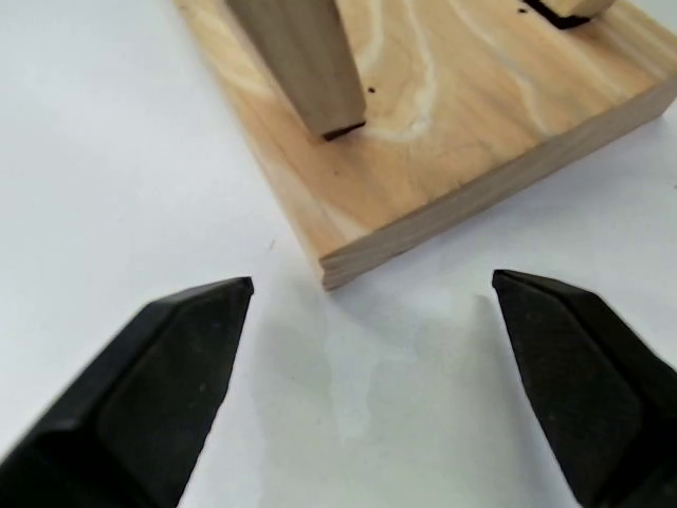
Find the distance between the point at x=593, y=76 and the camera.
about 11.4 cm

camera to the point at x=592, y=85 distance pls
about 11.3 cm

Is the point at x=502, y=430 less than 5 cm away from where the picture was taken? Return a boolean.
false

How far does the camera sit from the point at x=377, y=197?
about 9.9 cm

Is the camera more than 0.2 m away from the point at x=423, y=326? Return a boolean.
false

